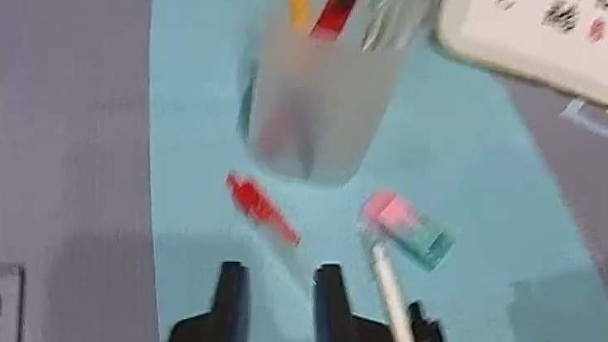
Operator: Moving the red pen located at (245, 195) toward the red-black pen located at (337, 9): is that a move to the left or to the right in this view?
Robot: Right
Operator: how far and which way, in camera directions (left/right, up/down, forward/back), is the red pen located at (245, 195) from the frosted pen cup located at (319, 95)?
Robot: Left by 35 mm; down by 47 mm; forward by 33 mm
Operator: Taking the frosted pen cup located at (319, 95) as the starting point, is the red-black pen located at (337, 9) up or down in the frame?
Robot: Up
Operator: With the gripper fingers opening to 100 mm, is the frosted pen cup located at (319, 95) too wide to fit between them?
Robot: Nope
